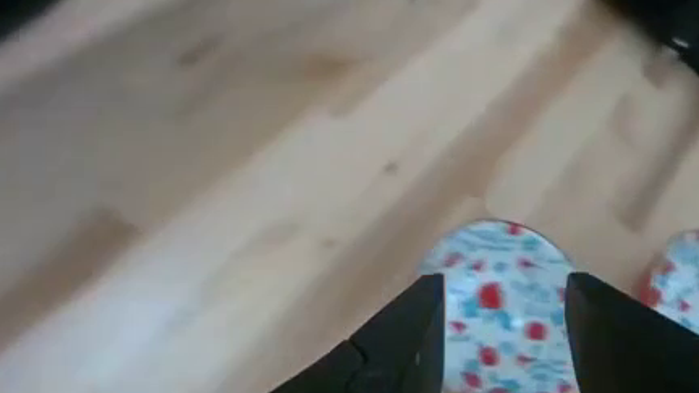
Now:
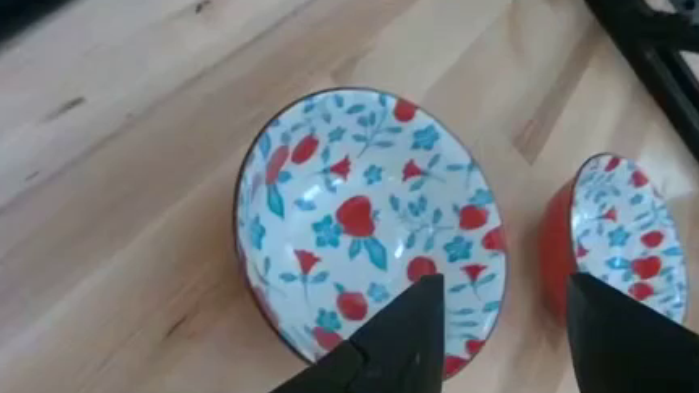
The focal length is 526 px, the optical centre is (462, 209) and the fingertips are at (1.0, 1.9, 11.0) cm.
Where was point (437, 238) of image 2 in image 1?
[544, 309]
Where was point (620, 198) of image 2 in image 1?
out of view
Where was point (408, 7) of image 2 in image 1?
[529, 127]
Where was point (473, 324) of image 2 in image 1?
[565, 373]
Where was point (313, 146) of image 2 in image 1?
[457, 256]
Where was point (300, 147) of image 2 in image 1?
[449, 258]
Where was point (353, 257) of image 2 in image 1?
[488, 323]
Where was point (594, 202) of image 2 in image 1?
[692, 266]
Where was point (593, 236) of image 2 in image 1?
[694, 293]
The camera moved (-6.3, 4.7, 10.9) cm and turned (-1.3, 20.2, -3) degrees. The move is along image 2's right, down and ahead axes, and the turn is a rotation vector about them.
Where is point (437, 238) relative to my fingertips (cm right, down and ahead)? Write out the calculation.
Match in image 1: (544, 309)
Lens distortion: small
Without the rotation = (544, 309) rotated by (1.3, -20.2, 3) degrees = (352, 297)
Parallax in x = 352 − 437 = -85 px
Pixels from centre = 352 − 462 = -110 px
Depth = (focal length × move right − pixels from centre × move ahead) ÷ parallax = (526 × (-6.3) − (-110) × 10.9) ÷ (-85) = (-3313.8 − (-1199)) ÷ (-85) = -2114.8 ÷ (-85) = 24.9 cm
Right of the camera = (x − centre x) × depth ÷ focal length = (437 − 462) × 24.9 ÷ 526 = -1.2 cm
Down from the camera = (y − centre y) × depth ÷ focal length = (238 − 209) × 24.9 ÷ 526 = 1.4 cm
Offset = (right, down, depth) − fingertips = (-1.2, 1.4, 24.9) − (1.0, 1.9, 11.0) = (-2.2, -0.5, 13.9) cm
Between the fingers? no
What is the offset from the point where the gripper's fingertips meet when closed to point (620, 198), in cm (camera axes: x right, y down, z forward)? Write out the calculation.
Match in image 1: out of view, so can't triangulate
Depth ≈ 35.7 cm
Right of the camera = (x − centre x) × depth ÷ focal length = (620 − 462) × 35.7 ÷ 526 = 10.7 cm
Down from the camera = (y − centre y) × depth ÷ focal length = (198 − 209) × 35.7 ÷ 526 = -0.7 cm
Offset = (right, down, depth) − fingertips = (10.7, -0.7, 35.7) − (1.0, 1.9, 11.0) = (9.7, -2.6, 24.7) cm
Between the fingers? no
